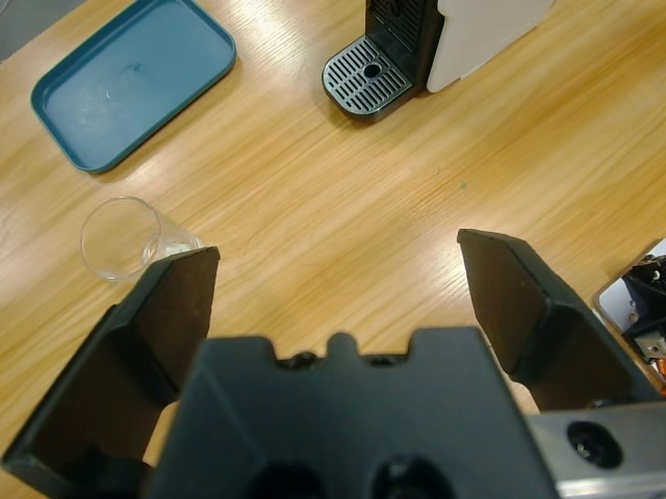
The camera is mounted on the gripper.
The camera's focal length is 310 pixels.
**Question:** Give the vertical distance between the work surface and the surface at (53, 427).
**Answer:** 26.8 cm

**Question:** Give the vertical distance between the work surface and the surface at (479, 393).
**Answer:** 27.3 cm

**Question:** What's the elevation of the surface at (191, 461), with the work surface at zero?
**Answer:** 28.0 cm

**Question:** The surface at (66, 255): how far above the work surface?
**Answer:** 0.0 cm

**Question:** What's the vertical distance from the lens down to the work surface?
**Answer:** 32.3 cm

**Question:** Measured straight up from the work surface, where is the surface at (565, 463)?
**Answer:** 27.5 cm

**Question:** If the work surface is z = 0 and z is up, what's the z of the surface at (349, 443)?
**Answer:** 27.8 cm

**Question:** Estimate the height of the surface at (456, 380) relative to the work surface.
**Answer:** 27.1 cm

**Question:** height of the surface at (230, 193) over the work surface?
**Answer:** 0.0 cm

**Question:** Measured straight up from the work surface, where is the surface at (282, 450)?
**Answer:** 27.9 cm

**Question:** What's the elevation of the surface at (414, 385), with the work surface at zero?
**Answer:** 27.2 cm

